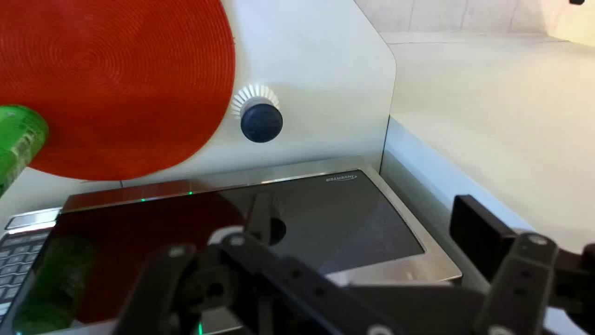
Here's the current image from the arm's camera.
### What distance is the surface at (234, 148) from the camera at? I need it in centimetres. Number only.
55.2

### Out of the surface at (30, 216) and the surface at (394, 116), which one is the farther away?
surface at (394, 116)

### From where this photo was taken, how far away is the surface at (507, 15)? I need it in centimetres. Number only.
134.9

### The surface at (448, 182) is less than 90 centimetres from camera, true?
yes

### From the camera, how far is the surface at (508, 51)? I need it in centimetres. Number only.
109.3

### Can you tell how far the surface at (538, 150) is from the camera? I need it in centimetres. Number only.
50.1

